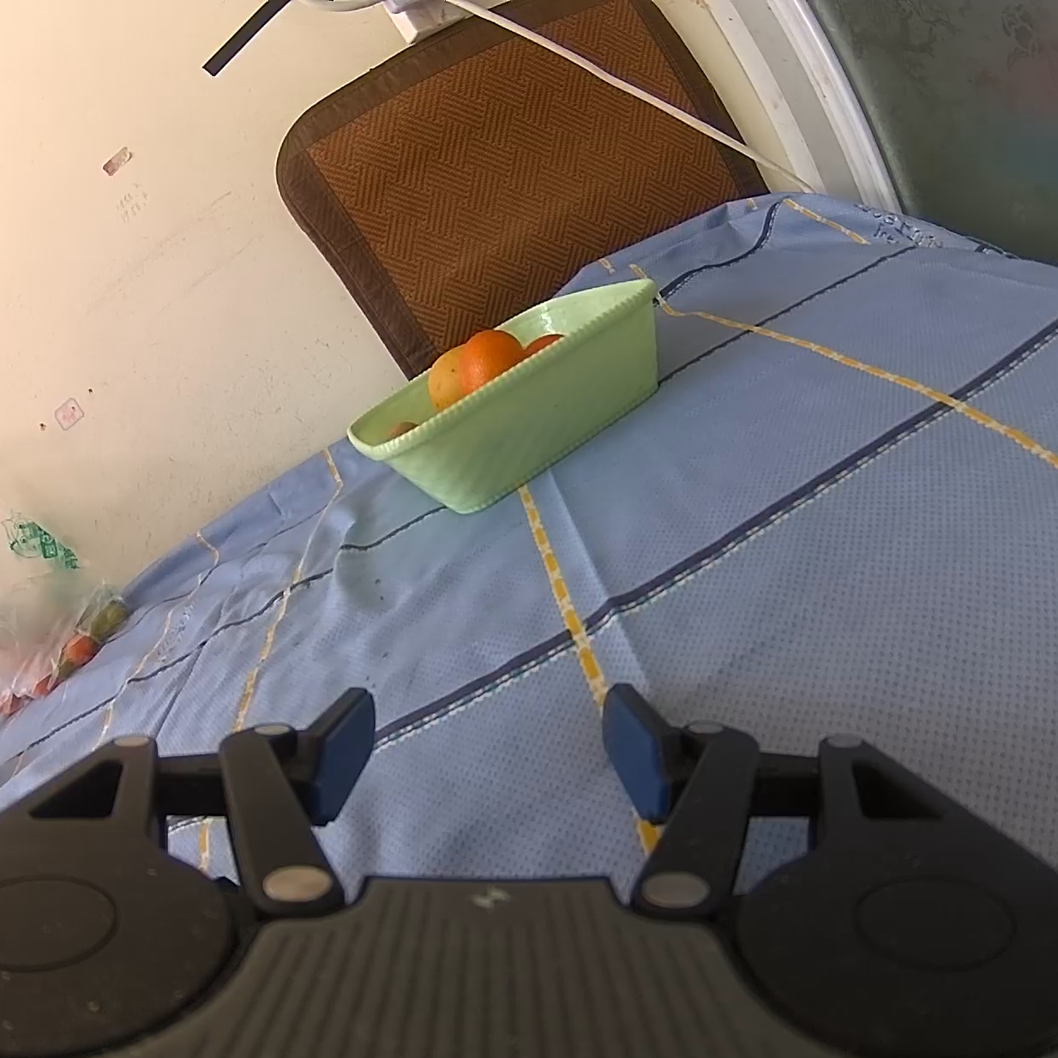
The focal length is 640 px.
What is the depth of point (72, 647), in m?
0.561
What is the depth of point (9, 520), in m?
0.566
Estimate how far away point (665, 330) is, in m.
0.398
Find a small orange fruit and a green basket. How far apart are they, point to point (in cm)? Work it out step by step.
Small orange fruit: pixel (492, 350), depth ≈ 29.3 cm
Green basket: pixel (468, 454), depth ≈ 29.3 cm
Offset across the image ≈ 5.2 cm
Depth offset = 29.3 − 29.3 = 0.0 cm
Distance = √(offset across the image² + depth offset²) = √(5.2² + 0.0²) = 5.2 cm
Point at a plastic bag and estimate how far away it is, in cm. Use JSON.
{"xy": [11, 613], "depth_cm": 53.6}
